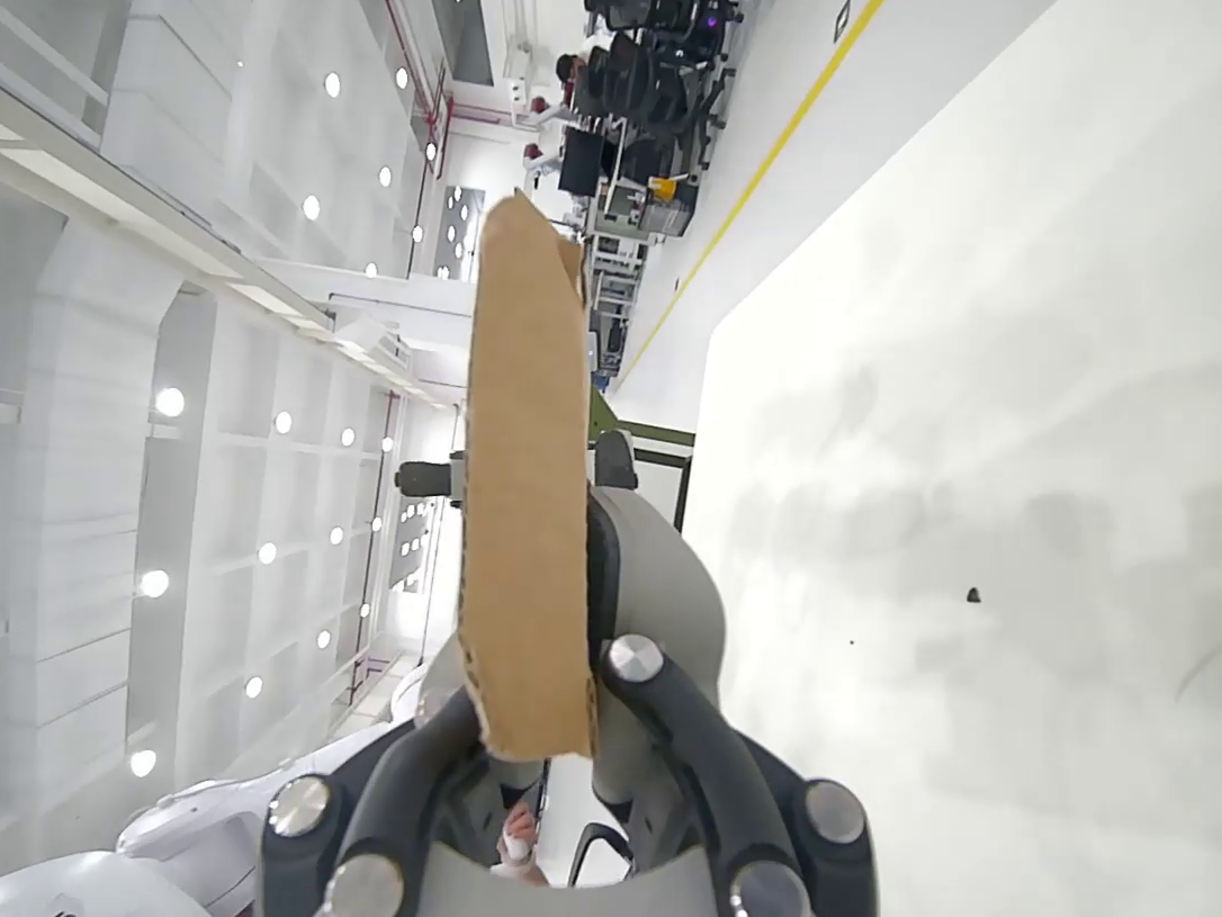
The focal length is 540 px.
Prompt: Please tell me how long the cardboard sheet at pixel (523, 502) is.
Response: 0.094 m

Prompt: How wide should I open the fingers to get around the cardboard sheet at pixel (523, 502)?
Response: 0.018 m

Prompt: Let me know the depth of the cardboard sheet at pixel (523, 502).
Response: 0.081 m

